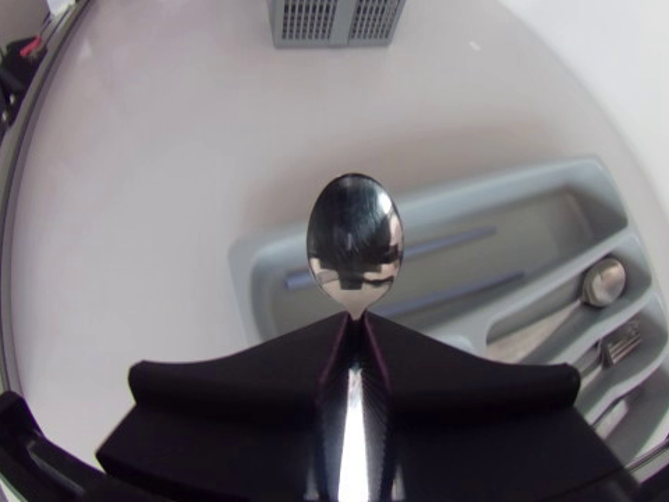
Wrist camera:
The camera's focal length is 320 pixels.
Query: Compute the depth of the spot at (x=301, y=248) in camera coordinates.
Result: about 19.1 centimeters
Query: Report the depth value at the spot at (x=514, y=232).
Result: about 25.1 centimeters
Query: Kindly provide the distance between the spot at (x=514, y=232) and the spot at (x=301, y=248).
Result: about 19.1 centimeters
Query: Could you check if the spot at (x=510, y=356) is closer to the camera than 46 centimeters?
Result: yes
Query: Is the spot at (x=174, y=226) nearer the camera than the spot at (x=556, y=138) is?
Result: yes
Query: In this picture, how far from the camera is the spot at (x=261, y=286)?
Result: about 19.4 centimeters
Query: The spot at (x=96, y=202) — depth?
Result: about 21.3 centimeters
